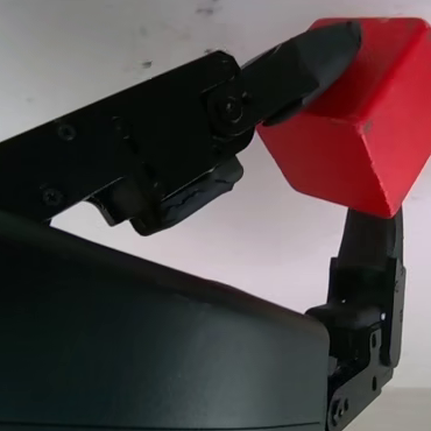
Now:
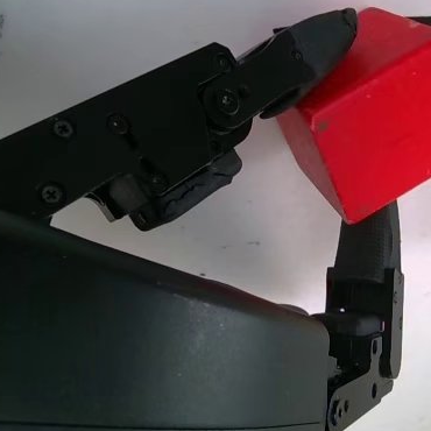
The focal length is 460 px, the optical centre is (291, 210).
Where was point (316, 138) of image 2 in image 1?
moved
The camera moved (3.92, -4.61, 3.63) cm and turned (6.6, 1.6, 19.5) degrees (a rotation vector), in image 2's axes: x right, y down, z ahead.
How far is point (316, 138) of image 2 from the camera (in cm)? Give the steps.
In image 1: it moved, so can't triangulate
Depth ≈ 12.0 cm
